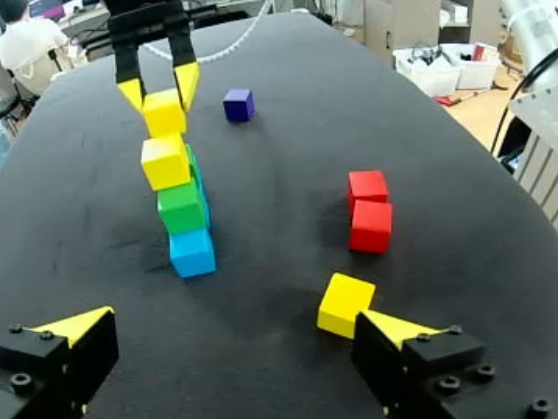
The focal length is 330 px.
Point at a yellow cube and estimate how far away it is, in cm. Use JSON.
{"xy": [164, 154], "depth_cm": 23.5}
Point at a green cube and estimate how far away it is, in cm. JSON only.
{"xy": [178, 203], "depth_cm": 24.1}
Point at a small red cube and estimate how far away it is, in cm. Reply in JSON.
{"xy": [371, 217], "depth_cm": 23.9}
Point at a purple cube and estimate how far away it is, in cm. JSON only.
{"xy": [240, 108], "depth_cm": 40.2}
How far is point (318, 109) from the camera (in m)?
0.409
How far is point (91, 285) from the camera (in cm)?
27.1
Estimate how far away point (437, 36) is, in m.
1.721
